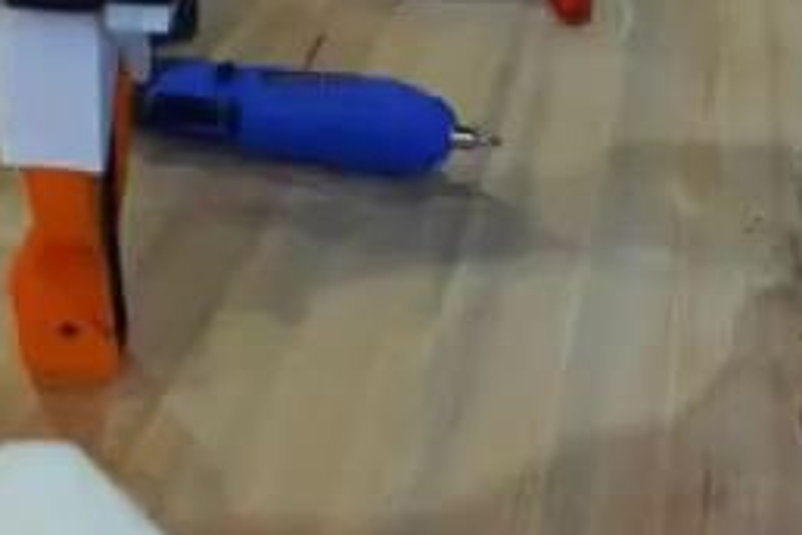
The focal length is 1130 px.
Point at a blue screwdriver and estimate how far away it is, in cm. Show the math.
Position in the image: (349, 122)
Opposite edges: (317, 166), (326, 73)
Size in pixels = √((326 − 317)² + (166 − 73)²) = 93 px
Actual size ≈ 4.5 cm
Depth = focal length × actual size / size in pixels = 1130 × 4.5 / 93 = 54.7 cm
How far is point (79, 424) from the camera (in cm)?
42.1
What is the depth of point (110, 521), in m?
0.143
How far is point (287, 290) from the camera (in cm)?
48.6
